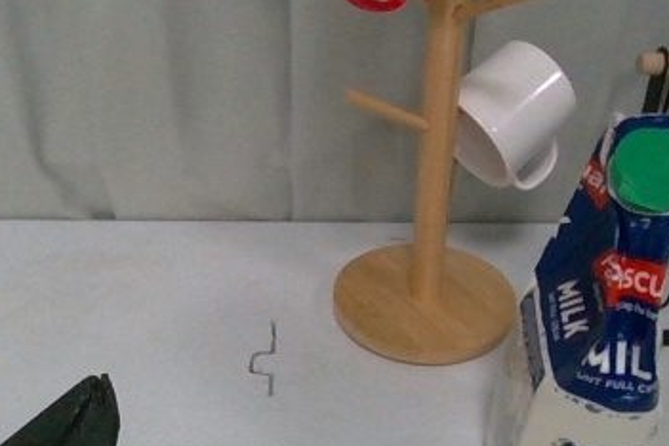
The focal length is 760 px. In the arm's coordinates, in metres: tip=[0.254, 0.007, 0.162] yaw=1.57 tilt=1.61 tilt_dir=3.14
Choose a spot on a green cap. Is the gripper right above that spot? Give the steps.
Green cap: at (652, 168)
Where the gripper would land: below the image
Gap right in the image ≈ 0.106 m
Gap up in the image ≈ 0.173 m
Image right, in the arm's axes = (cos(yaw), sin(yaw)) = (cos(1.57), sin(1.57)) = (0.001, 1.000)
Image up, in the arm's axes = (-sin(yaw), cos(yaw)) = (-1.000, 0.001)
Move = gap right * image right + gap up * image up = 0.106 * (0.001, 1.000) + 0.173 * (-1.000, 0.001) = (-0.173, 0.106) m
Target = tip + move = (0.254, 0.007) + (-0.173, 0.106) = (0.081, 0.113) m
Length of the move = sqrt((-0.173)^2 + 0.106^2) = 0.203 m
Lined up (within 0.02 m)? 0.203 >= 0.02, so no
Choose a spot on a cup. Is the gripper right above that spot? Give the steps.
Cup: at (517, 98)
Where the gripper would land: below the image
Gap right in the image ≈ 0.099 m
Gap up in the image ≈ 0.357 m
Image right, in the arm's axes = (cos(yaw), sin(yaw)) = (cos(1.57), sin(1.57)) = (0.001, 1.000)
Image up, in the arm's axes = (-sin(yaw), cos(yaw)) = (-1.000, 0.001)
Move = gap right * image right + gap up * image up = 0.099 * (0.001, 1.000) + 0.357 * (-1.000, 0.001) = (-0.357, 0.099) m
Target = tip + move = (0.254, 0.007) + (-0.357, 0.099) = (-0.103, 0.106) m
Length of the move = sqrt((-0.357)^2 + 0.099^2) = 0.370 m
Lined up (within 0.02 m)? 0.370 >= 0.02, so no
